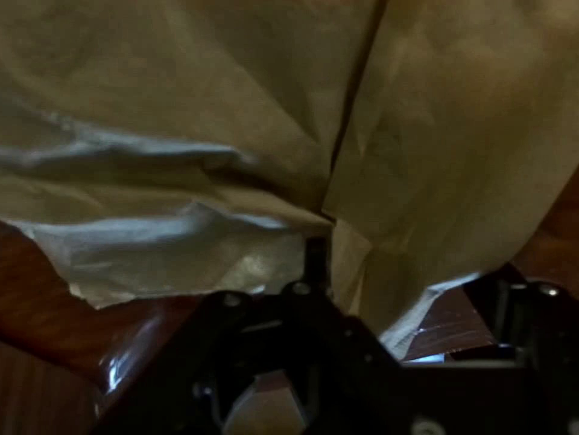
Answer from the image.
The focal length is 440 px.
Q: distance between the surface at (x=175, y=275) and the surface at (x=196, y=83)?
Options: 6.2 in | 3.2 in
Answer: 3.2 in
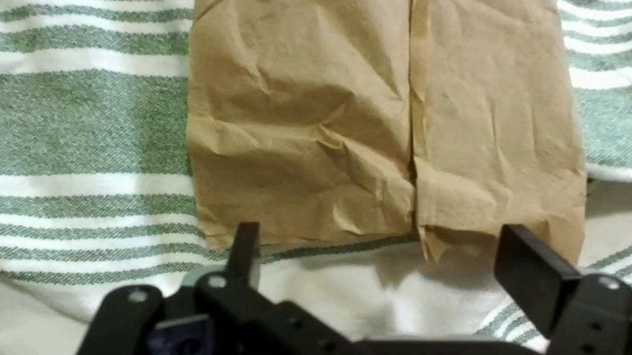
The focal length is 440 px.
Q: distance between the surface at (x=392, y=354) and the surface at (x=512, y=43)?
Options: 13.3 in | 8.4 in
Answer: 8.4 in
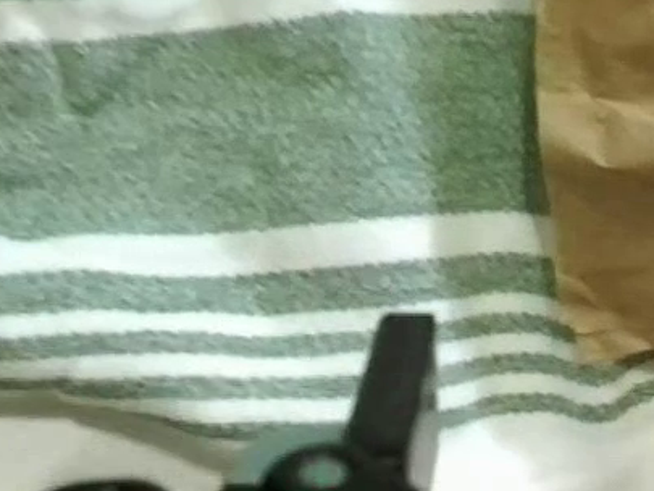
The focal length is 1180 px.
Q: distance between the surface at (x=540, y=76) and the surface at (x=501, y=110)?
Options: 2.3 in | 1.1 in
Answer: 1.1 in
